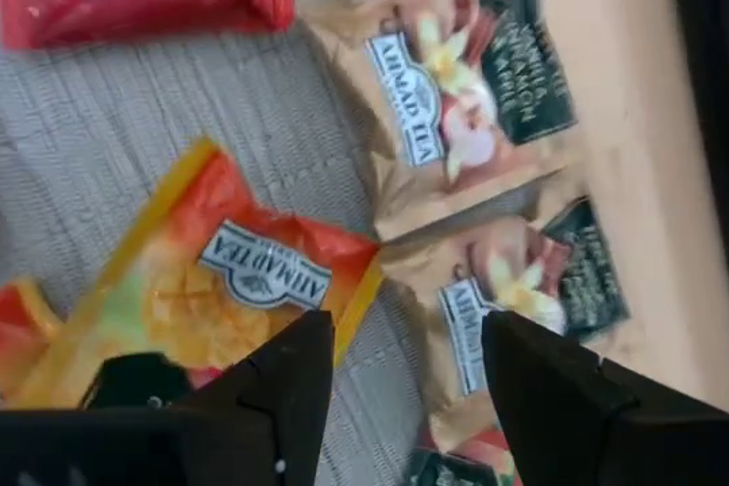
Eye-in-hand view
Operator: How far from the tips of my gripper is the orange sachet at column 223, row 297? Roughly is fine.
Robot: 5cm
